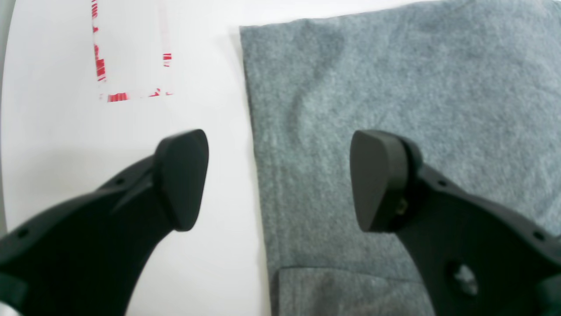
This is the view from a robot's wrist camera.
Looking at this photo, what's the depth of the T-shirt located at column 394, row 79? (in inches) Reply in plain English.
Looking through the camera, the T-shirt located at column 394, row 79 is about 8.5 in away.
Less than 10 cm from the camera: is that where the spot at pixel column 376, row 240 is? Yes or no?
no
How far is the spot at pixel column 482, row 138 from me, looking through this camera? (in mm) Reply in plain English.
The distance from the camera to the spot at pixel column 482, row 138 is 208 mm.
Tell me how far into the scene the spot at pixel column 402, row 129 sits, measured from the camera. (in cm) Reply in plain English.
Measured from the camera, the spot at pixel column 402, row 129 is 21.3 cm away.
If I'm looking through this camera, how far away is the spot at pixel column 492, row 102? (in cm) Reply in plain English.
Measured from the camera, the spot at pixel column 492, row 102 is 20.9 cm away.
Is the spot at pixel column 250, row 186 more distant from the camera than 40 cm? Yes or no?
no
